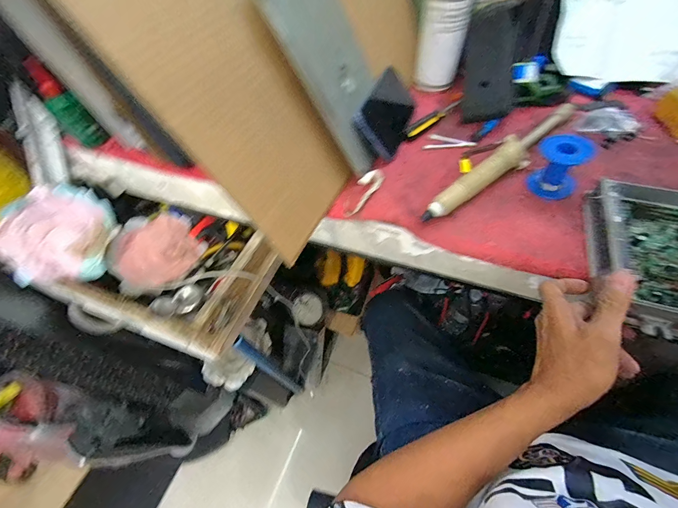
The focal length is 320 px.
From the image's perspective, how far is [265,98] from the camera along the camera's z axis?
13.20 inches

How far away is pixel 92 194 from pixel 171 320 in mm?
256

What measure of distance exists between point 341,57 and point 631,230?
39.3 cm

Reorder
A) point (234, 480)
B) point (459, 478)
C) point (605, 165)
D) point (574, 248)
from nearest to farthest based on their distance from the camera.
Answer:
point (459, 478)
point (574, 248)
point (605, 165)
point (234, 480)

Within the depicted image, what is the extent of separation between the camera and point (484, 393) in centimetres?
53.0

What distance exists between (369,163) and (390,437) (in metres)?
0.42

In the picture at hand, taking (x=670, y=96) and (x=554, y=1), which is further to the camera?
(x=554, y=1)

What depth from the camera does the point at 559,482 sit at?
0.912 feet

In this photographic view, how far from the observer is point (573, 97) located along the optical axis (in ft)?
1.66

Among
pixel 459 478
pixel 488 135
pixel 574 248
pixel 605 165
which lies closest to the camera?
pixel 459 478

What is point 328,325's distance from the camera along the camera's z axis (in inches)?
38.01

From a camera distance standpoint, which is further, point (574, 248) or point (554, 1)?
point (554, 1)

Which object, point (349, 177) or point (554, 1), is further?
point (554, 1)

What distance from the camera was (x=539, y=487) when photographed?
0.909ft

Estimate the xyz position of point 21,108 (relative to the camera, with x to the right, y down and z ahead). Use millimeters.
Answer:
(-472, -217, 472)

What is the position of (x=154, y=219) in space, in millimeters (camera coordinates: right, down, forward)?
(-332, -62, 572)

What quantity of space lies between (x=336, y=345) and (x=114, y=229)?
2.346 ft

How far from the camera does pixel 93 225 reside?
508mm

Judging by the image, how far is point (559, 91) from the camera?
49.8cm

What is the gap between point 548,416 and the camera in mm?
278

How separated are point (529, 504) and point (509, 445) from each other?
0.138 feet

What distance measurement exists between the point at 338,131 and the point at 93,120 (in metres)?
0.38

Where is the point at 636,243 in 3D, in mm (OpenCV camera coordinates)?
(322, -12, 344)
